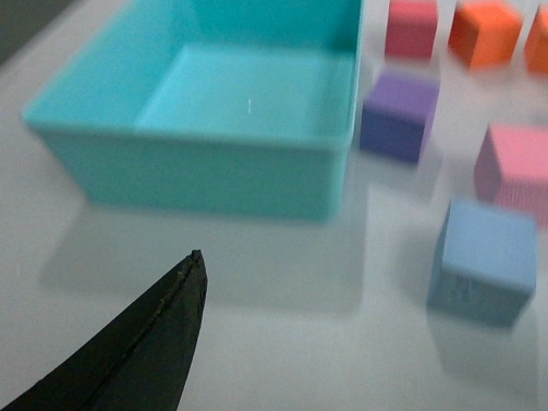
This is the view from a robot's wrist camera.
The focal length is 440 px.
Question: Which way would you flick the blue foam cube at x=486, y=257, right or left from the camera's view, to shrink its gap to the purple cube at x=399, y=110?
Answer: left

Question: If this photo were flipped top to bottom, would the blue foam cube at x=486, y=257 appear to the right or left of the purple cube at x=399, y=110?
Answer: right

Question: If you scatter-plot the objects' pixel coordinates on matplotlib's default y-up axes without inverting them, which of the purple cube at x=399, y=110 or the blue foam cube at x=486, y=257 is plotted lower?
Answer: the purple cube

